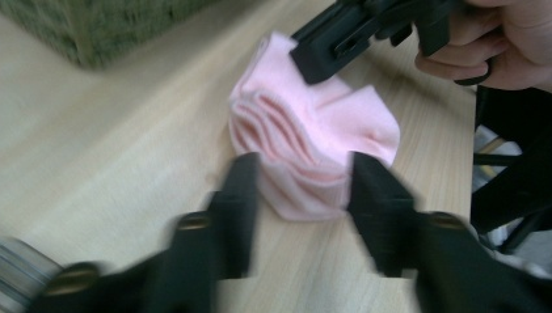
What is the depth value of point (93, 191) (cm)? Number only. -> 11.3
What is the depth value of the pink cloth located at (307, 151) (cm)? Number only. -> 13.1
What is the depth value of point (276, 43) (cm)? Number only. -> 14.3
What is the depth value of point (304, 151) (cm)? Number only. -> 13.2
